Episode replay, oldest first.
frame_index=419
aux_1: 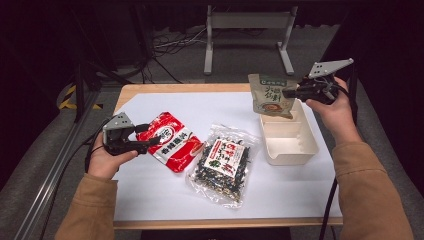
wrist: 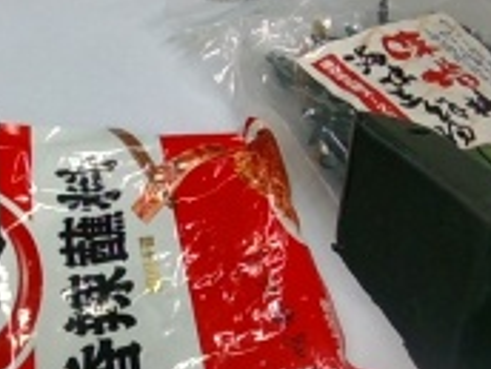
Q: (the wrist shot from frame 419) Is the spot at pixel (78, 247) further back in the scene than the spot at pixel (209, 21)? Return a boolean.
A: False
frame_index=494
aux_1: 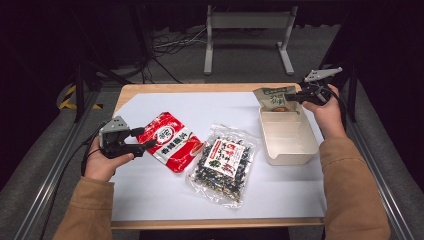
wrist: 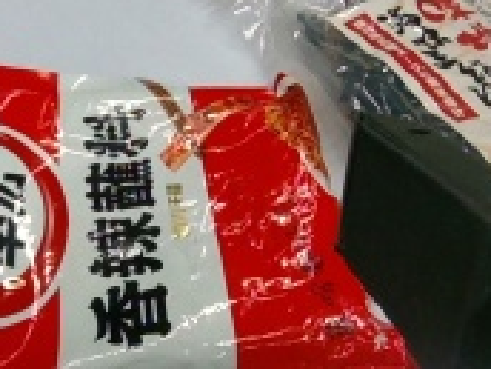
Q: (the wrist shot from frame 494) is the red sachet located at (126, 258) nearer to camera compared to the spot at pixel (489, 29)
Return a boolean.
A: True
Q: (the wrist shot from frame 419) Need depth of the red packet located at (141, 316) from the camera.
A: Around 22.2 cm
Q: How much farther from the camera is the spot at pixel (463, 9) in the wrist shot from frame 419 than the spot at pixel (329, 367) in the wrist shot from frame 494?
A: 17.3 cm
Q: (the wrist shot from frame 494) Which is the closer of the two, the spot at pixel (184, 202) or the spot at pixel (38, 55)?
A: The spot at pixel (184, 202)
